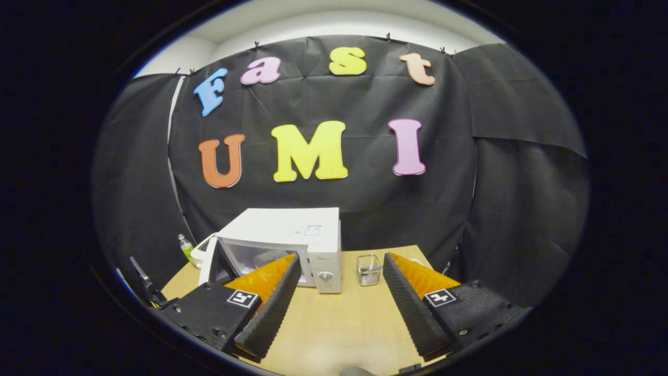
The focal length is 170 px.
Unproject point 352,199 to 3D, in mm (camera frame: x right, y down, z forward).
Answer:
(75, 41, 790)

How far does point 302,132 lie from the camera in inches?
28.70

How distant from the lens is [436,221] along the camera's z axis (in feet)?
2.614

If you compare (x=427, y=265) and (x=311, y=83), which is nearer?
(x=427, y=265)

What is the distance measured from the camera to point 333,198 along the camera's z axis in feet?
2.605

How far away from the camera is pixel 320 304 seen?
43.7 centimetres

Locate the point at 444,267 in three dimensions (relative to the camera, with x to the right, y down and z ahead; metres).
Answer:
(0.757, 0.594, 0.882)

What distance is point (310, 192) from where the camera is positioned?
0.792m

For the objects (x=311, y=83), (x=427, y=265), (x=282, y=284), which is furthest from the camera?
(x=311, y=83)

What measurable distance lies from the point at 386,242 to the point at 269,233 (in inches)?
24.32

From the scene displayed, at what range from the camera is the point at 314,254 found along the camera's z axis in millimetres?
412

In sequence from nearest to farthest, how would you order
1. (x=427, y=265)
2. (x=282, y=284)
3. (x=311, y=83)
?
(x=282, y=284) → (x=427, y=265) → (x=311, y=83)

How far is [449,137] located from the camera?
686mm

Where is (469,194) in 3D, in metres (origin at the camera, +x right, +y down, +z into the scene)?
(0.774, 0.015, 0.744)

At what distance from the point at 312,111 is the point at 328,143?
19.8 centimetres

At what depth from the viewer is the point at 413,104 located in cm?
66.5

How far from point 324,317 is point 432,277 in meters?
0.481

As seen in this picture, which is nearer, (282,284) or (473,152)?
(282,284)

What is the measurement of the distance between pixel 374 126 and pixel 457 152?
1.559ft

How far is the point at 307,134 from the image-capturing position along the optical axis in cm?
73.3

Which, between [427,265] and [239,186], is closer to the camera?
[427,265]

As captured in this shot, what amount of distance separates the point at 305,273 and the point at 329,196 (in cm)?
42.1

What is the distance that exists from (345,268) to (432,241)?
0.566 metres
